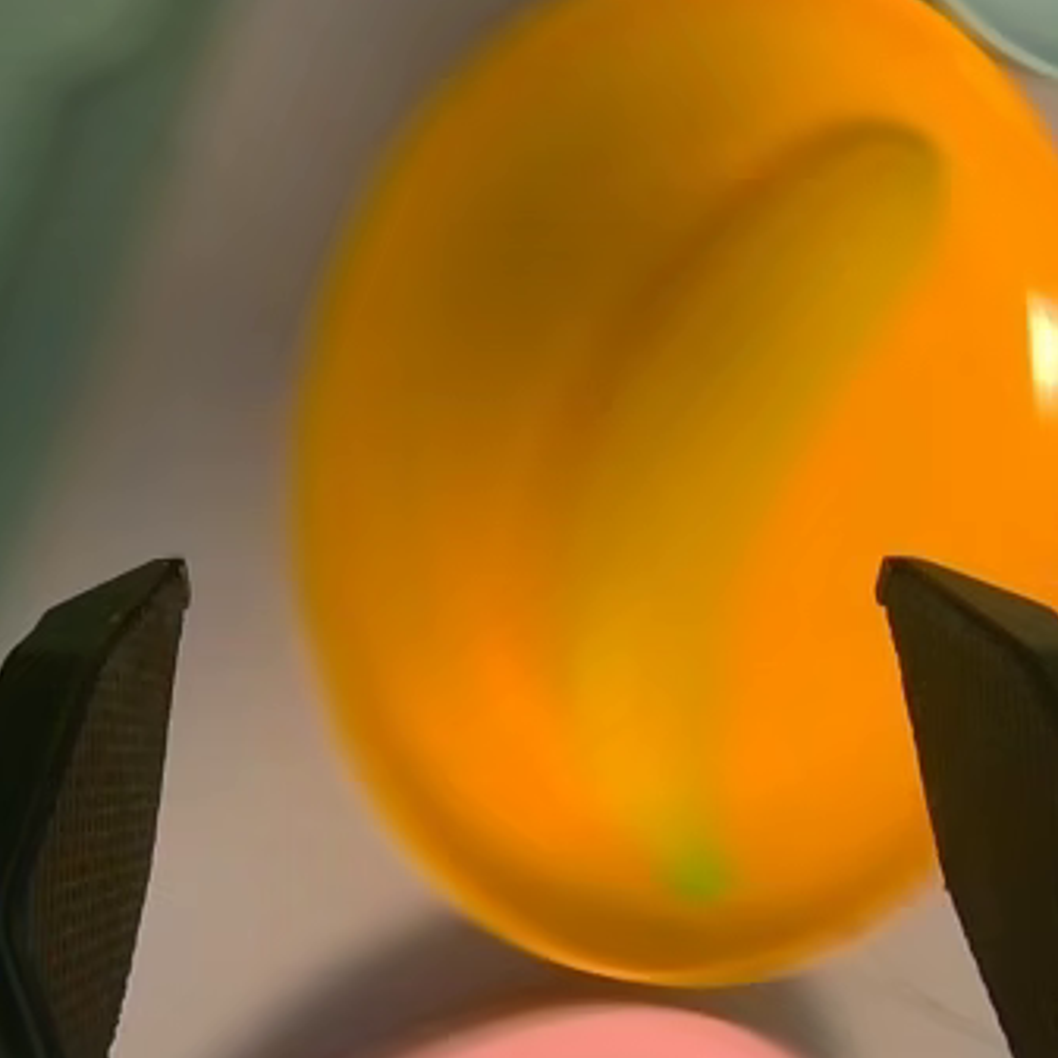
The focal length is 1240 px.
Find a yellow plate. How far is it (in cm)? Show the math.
Location: (717, 309)
Endpoints: (429, 868), (966, 37)
Span in the image = sqrt((966 - 429)^2 + (868 - 37)^2) = 989 px
Real span: about 19.7 cm
Distance = focal length * real span / span in the image = 1240 * 19.7 / 989 = 24.7 cm
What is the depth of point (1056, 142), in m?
0.272
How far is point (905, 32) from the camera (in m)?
0.243
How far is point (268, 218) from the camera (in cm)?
20.8
